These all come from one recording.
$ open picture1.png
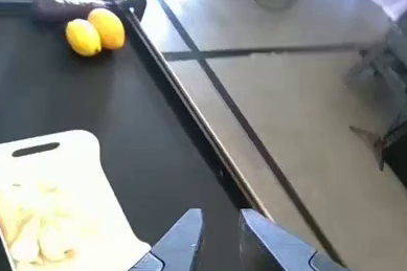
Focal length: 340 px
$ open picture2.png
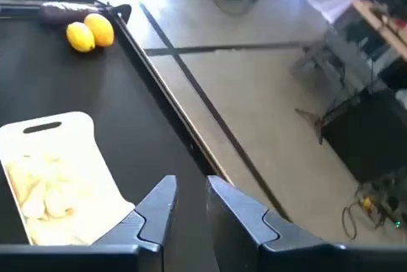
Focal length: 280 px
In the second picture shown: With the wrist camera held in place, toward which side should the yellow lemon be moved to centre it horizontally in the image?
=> right
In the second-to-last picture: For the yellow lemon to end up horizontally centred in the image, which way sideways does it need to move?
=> right
